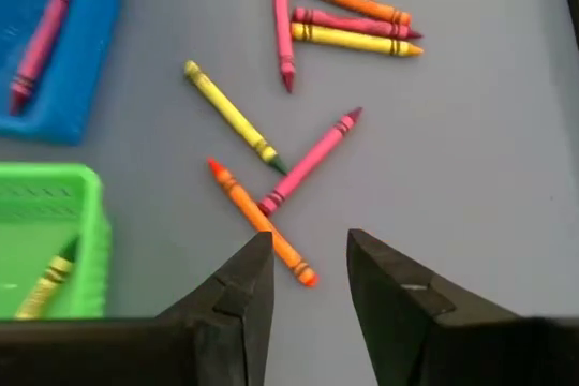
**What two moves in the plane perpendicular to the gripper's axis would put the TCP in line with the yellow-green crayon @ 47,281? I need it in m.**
Move the gripper 0.122 metres left and 0.046 metres down.

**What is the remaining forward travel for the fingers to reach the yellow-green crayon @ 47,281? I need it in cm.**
That'd be 4.9 centimetres.

